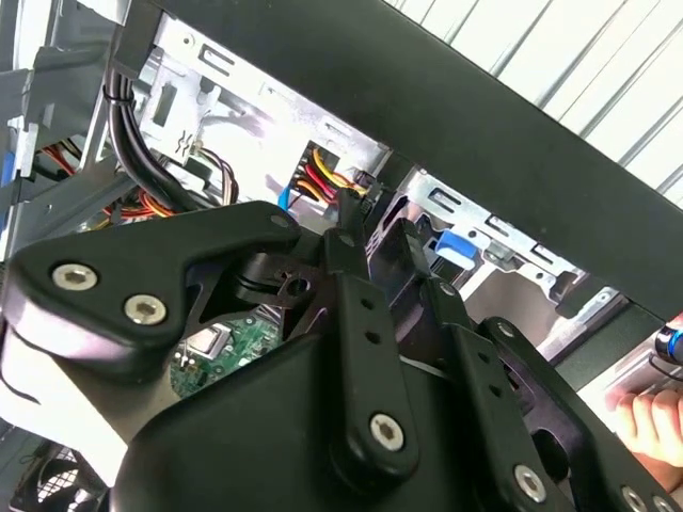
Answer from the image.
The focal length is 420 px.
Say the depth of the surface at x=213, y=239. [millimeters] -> Approx. 93 mm.
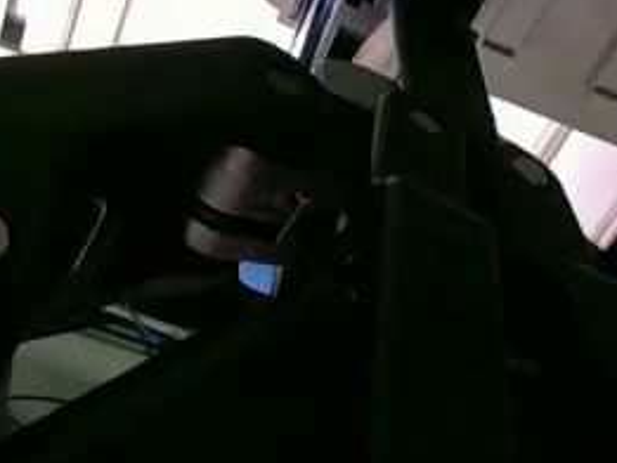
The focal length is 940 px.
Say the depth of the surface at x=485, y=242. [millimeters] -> Approx. 99 mm.
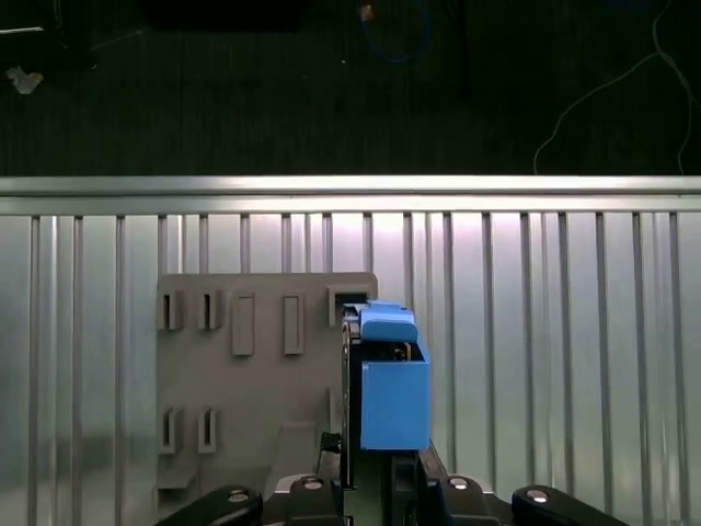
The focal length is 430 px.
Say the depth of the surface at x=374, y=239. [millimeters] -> Approx. 426 mm.
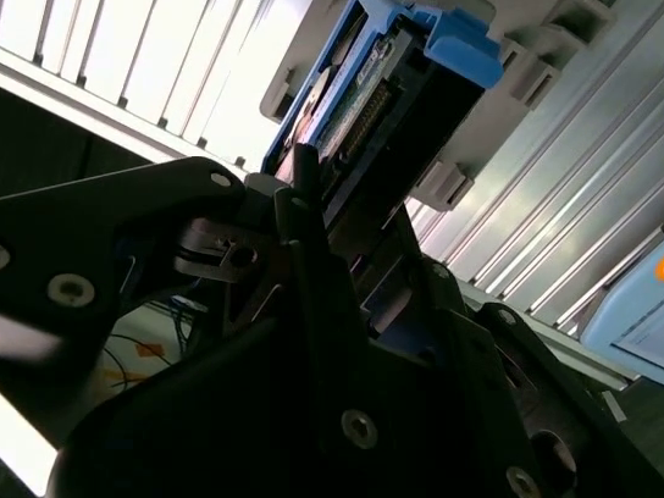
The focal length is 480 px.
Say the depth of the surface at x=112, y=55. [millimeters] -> Approx. 406 mm.
